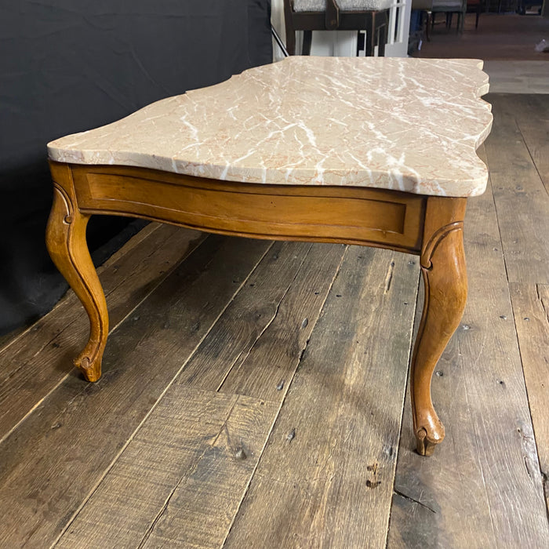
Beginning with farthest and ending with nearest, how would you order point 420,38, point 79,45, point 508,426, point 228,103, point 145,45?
point 420,38 > point 145,45 > point 79,45 > point 228,103 > point 508,426

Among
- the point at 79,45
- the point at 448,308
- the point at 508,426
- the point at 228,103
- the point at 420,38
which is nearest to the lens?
the point at 448,308

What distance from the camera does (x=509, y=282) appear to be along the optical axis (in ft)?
4.39

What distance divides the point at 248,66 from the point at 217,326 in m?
1.65

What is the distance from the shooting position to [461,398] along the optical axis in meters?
0.97

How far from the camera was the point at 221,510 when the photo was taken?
2.56 feet

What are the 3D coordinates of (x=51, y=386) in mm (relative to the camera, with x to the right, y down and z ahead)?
(-439, 220, 1032)

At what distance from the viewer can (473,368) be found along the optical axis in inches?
41.2

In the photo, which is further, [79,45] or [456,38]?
[456,38]

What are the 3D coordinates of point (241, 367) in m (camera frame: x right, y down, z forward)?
(-0.07, 0.19, 1.07)

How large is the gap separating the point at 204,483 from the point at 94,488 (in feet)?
0.56

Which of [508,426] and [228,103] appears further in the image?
[228,103]

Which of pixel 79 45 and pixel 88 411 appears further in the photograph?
pixel 79 45

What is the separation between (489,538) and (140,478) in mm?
524

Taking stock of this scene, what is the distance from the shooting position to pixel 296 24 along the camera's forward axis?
101 inches

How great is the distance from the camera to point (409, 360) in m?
1.07

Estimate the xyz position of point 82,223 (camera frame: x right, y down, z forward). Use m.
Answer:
(-0.34, -0.09, 0.93)

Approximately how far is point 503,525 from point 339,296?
654mm

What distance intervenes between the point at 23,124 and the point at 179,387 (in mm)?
689

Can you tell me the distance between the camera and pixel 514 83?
3648mm

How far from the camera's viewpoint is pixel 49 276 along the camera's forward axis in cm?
131

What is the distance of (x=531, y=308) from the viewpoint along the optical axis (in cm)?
123

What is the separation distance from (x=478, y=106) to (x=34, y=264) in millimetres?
1054
